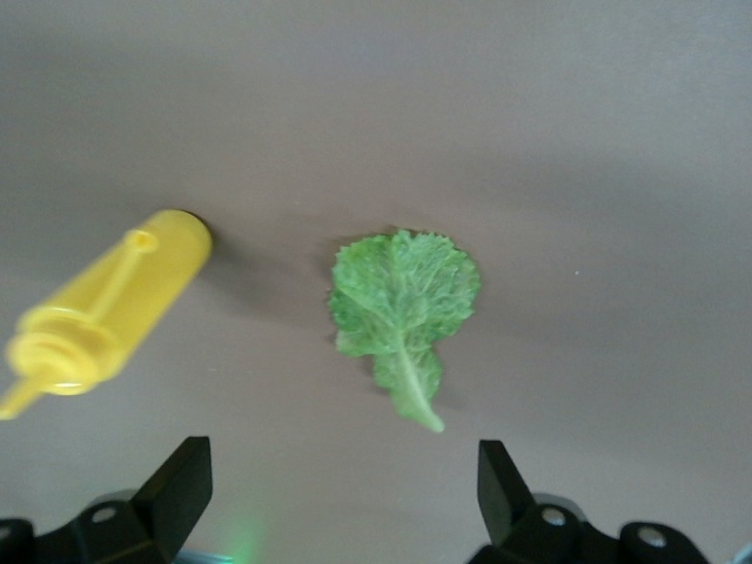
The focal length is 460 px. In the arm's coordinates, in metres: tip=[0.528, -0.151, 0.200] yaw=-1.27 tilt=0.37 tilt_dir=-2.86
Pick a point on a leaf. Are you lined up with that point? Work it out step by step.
Leaf: at (405, 288)
Going straight down, the gripper lands at: (362, 247)
Offset right in the image ≈ 0.031 m
Offset up in the image ≈ -0.028 m
Image right, in the arm's axes = (cos(yaw), sin(yaw)) = (cos(-1.27), sin(-1.27)) = (0.296, -0.955)
Image up, in the arm's axes = (-sin(yaw), cos(yaw)) = (0.955, 0.296)
Move = offset right × image right + offset up × image up = 0.031 × (0.296, -0.955) + (-0.028) × (0.955, 0.296) = (-0.018, -0.038) m
Target = tip + move = (0.528, -0.151) + (-0.018, -0.038) = (0.510, -0.189) m
Length of the move = √((-0.018)² + (-0.038)²) = 0.042 m
Lined up (within 0.02 m)? 0.042 ≥ 0.02, so no
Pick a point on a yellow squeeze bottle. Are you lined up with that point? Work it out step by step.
Yellow squeeze bottle: at (74, 341)
Going straight down, the gripper lands at: (362, 247)
Offset right in the image ≈ -0.129 m
Offset up in the image ≈ 0.011 m, ignoring height (the point only appears below the landing spot because of the viewpoint)
Image right, in the arm's axes = (cos(yaw), sin(yaw)) = (cos(-1.27), sin(-1.27)) = (0.296, -0.955)
Image up, in the arm's axes = (-sin(yaw), cos(yaw)) = (0.955, 0.296)
Move = offset right × image right + offset up × image up = -0.129 × (0.296, -0.955) + 0.011 × (0.955, 0.296) = (-0.028, 0.126) m
Target = tip + move = (0.528, -0.151) + (-0.028, 0.126) = (0.500, -0.025) m
Length of the move = √((-0.028)² + 0.126²) = 0.129 m
Lined up (within 0.02 m)? 0.129 ≥ 0.02, so no
